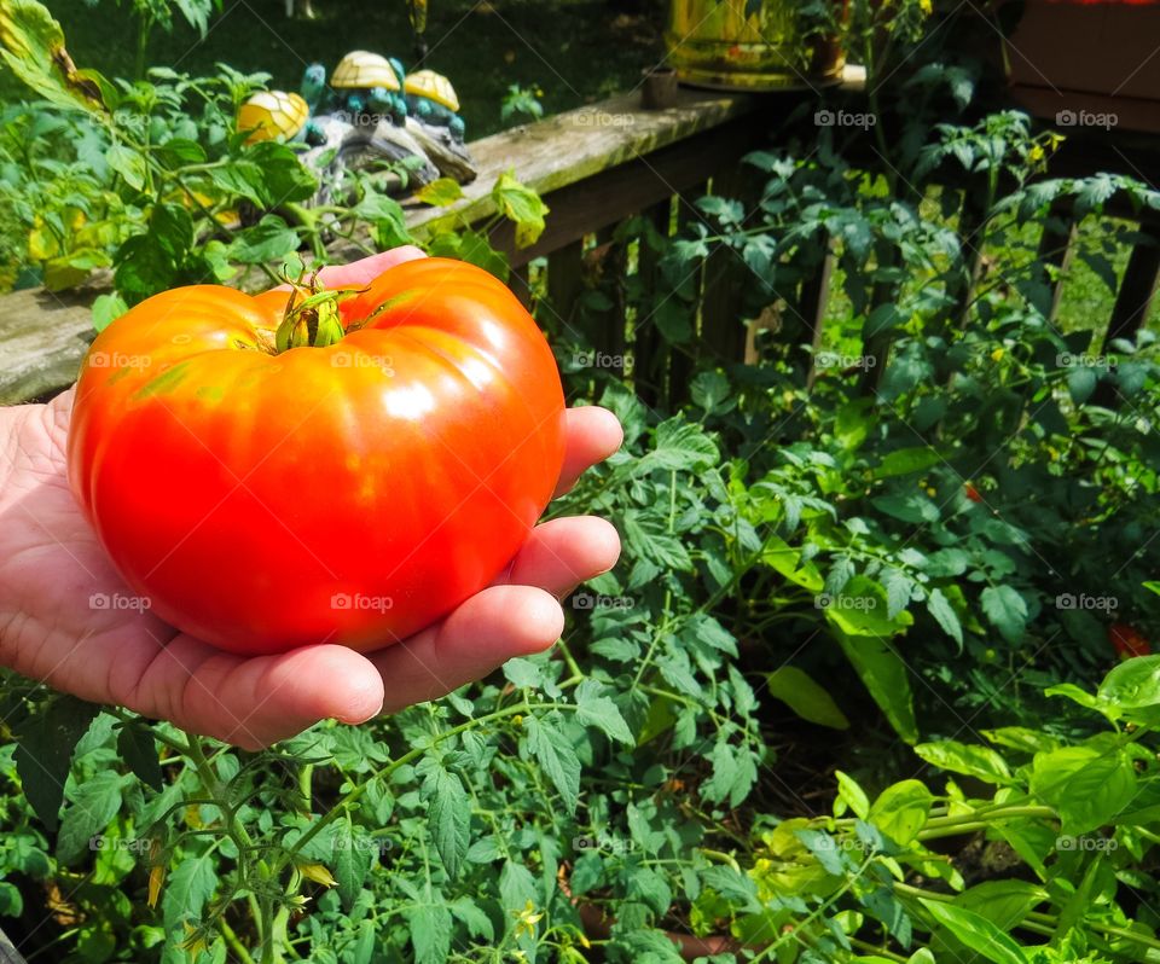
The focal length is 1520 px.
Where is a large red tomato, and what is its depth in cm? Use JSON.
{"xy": [319, 454], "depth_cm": 37.0}
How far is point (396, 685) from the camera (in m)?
0.41
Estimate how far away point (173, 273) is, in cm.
48.3
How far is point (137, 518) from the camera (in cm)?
37.3
